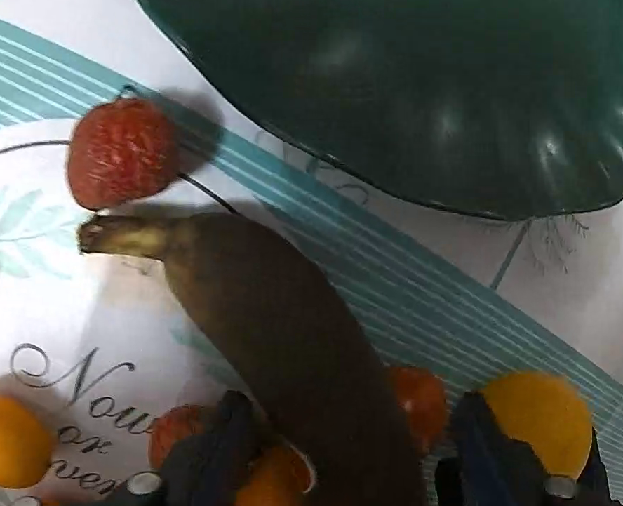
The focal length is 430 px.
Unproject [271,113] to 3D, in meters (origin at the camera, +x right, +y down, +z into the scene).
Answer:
(-0.010, -0.034, 0.100)

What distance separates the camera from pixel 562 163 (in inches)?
4.89

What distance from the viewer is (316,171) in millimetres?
129

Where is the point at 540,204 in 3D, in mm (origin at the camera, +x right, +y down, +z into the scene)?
(70, -16, 120)

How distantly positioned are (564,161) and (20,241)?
177mm

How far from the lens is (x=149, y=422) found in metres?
0.14

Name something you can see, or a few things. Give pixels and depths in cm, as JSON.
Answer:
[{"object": "dark banana", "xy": [295, 365], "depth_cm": 10.3}]

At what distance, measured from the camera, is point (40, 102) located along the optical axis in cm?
10.6

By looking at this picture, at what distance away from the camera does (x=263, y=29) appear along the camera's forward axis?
10.4 centimetres

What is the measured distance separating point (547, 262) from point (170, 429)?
150mm

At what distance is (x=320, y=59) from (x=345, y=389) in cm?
8.8

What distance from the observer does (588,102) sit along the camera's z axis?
0.13 metres

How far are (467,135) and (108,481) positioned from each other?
0.18 metres

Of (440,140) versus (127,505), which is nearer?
(127,505)

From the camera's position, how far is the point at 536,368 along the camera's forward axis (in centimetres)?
16.6

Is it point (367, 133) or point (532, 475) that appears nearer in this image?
point (532, 475)

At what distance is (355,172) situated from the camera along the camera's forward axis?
0.10m

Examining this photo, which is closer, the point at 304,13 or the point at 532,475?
the point at 532,475
